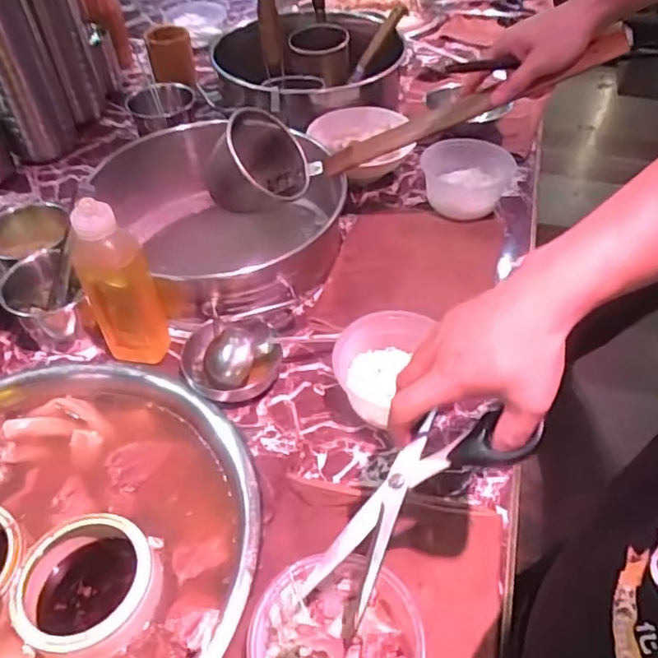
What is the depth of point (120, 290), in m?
0.660
